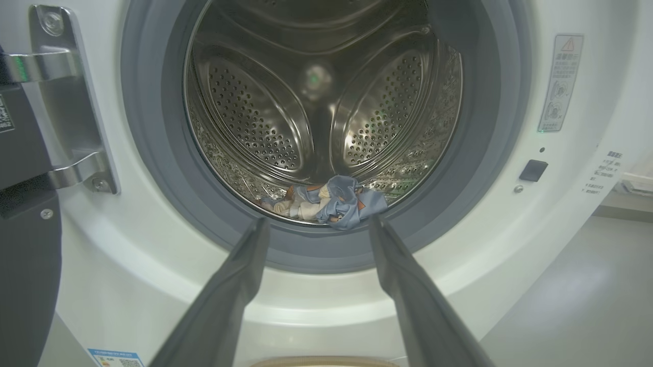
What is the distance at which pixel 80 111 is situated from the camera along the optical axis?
0.16m

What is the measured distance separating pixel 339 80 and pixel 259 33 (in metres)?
0.16

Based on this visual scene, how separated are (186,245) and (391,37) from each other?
0.45 m

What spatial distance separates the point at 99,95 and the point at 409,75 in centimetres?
46.5

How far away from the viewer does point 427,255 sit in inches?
11.17

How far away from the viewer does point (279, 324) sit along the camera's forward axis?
29.9cm

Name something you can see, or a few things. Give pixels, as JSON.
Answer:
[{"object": "washing machine door", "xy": [21, 285]}]

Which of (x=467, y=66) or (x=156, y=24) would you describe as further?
(x=467, y=66)

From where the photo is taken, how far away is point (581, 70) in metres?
0.19

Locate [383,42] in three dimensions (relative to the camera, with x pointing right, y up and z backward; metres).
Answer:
(0.102, 0.246, -0.439)

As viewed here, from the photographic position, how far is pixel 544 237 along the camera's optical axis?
10.15 inches

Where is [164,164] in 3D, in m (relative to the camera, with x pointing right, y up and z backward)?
(-0.132, 0.011, -0.197)

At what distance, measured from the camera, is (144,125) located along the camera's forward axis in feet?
0.58

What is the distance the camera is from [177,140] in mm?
205

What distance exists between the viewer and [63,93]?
15.1cm

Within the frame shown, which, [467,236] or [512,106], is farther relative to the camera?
[467,236]

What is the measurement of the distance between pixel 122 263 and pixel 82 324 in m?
0.14

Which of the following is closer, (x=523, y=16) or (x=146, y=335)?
(x=523, y=16)
